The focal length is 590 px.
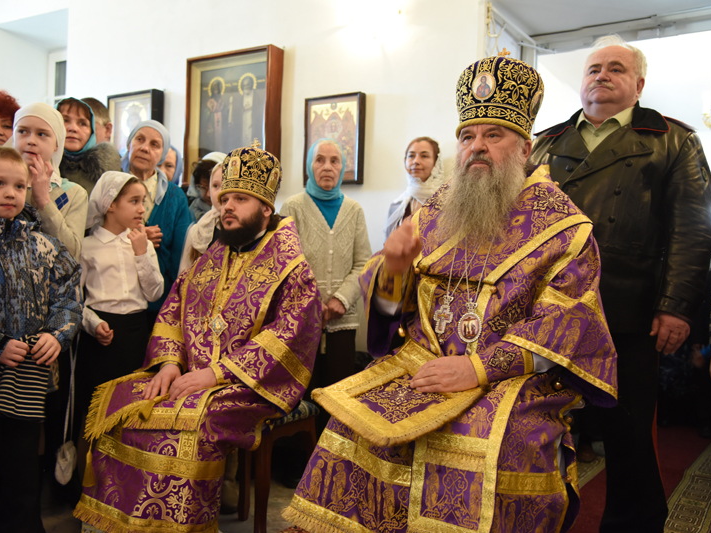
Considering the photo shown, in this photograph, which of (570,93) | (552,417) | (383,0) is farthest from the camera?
(570,93)

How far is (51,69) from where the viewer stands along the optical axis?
868 centimetres

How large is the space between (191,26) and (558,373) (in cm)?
573

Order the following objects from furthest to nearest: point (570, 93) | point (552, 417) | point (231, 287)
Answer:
point (570, 93) > point (231, 287) > point (552, 417)

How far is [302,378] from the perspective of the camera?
292 centimetres

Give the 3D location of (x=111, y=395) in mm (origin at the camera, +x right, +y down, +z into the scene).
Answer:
(-1158, 612, 2776)

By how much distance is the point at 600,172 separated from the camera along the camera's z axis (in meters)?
2.70

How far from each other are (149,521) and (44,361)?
0.84 metres

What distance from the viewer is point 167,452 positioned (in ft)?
8.26

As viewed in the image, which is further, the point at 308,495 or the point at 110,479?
the point at 110,479

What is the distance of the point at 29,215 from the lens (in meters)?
2.79

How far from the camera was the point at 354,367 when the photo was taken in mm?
4371

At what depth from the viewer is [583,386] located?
2.13 m

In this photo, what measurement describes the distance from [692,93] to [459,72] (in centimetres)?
693

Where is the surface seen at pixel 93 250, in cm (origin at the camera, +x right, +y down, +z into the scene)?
(-144, -9, 322)

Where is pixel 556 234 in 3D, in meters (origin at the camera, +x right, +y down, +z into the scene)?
(0.75, -0.12, 2.21)

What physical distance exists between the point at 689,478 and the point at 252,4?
18.3 ft

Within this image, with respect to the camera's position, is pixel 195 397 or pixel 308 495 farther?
pixel 195 397

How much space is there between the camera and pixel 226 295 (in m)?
3.06

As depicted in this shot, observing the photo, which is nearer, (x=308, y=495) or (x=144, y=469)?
(x=308, y=495)

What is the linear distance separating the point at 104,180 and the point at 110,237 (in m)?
0.33

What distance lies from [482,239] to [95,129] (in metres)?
3.13

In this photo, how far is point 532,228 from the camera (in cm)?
228
